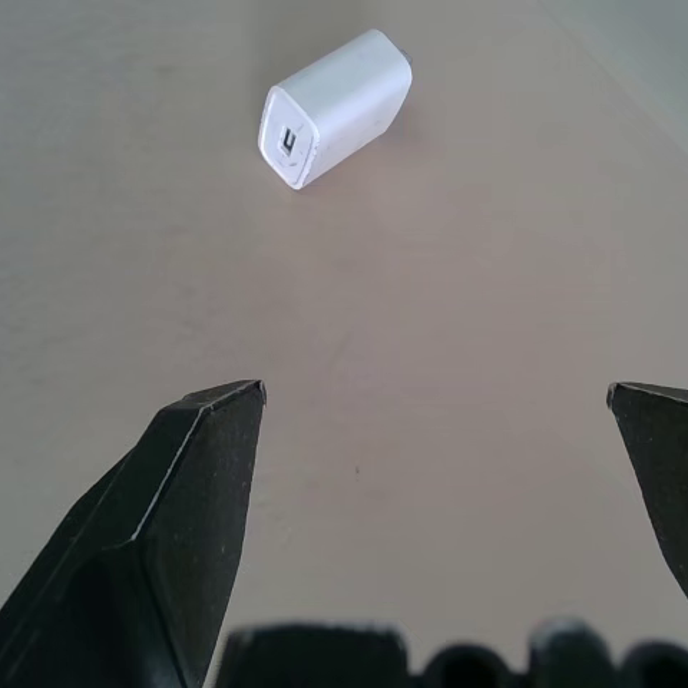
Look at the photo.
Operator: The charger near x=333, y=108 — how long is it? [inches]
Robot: about 2.2 inches
